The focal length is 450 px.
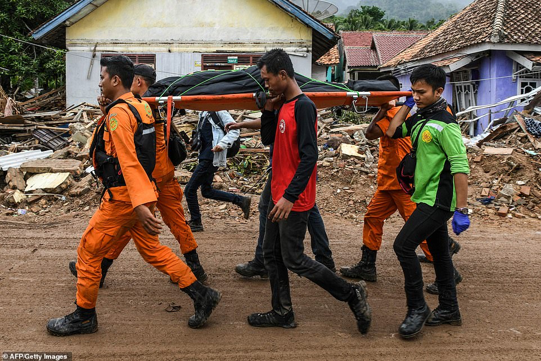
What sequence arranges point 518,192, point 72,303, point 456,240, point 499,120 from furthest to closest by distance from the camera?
point 499,120
point 518,192
point 456,240
point 72,303

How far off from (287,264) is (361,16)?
177 ft

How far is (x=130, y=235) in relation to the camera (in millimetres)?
3732

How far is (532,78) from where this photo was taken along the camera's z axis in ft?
47.0

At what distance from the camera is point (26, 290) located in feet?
14.2

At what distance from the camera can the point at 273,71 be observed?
10.9ft

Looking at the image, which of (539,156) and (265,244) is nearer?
(265,244)

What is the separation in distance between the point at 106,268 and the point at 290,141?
7.42 feet

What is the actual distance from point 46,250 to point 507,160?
8.24 m

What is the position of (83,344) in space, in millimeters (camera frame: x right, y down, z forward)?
(-1403, 1228, 3371)

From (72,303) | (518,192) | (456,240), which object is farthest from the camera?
(518,192)

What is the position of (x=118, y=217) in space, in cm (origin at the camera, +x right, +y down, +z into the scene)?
(-114, 27, 337)

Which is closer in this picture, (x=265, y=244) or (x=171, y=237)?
(x=265, y=244)

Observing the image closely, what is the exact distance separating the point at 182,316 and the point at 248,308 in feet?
1.94

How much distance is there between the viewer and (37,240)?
5.93 meters

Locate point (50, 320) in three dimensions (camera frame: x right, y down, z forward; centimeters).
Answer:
(-173, 110, 354)

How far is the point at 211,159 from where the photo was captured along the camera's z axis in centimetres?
604

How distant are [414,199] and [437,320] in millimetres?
1025

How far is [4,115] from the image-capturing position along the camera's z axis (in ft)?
42.5

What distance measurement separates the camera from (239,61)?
15.5 m

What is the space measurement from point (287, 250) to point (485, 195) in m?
5.86

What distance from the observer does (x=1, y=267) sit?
194 inches

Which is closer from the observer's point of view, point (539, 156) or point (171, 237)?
point (171, 237)
